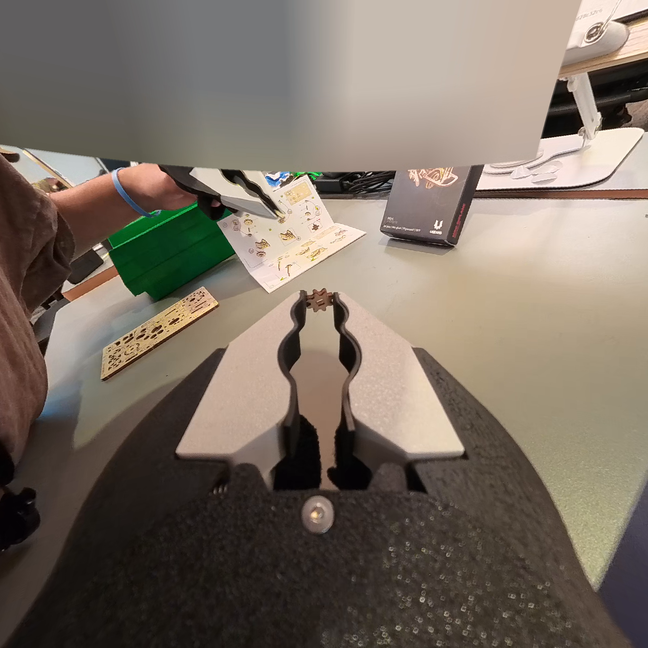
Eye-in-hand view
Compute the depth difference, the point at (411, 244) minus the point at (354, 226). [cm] About -10.2 cm
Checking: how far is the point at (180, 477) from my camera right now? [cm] About 5.9 cm
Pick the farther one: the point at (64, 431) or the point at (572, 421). The point at (64, 431)
